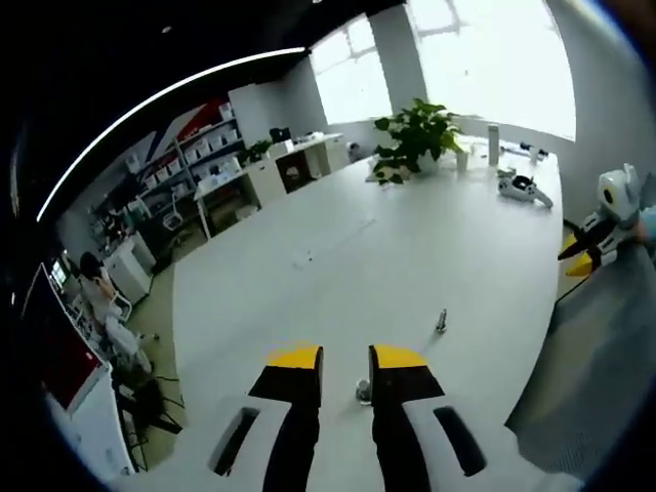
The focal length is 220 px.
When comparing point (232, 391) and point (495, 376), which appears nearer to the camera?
point (495, 376)

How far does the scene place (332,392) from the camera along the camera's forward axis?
301mm

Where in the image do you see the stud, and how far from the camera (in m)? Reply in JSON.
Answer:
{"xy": [442, 321], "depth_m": 0.325}

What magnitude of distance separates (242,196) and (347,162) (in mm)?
2426

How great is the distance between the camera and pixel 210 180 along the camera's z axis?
2559 mm

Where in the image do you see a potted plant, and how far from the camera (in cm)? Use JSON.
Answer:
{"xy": [415, 138], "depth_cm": 78.3}

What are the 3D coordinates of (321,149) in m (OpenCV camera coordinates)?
(-0.334, -1.586, 3.153)

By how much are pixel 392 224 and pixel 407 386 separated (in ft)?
1.985

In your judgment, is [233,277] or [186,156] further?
[186,156]

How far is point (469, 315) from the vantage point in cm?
34.4

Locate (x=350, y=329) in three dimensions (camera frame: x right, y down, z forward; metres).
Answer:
(0.014, 0.153, 0.397)

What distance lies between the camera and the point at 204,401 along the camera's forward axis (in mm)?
298

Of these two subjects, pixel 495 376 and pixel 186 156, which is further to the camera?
pixel 186 156

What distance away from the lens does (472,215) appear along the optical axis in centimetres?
58.9

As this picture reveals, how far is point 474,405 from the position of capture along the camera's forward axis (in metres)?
0.215

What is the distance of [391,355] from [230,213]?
417.7 centimetres

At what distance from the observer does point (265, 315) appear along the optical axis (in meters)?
0.474

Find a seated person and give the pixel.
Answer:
(97, 292)

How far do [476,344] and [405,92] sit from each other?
9.902 ft

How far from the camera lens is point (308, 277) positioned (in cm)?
54.8
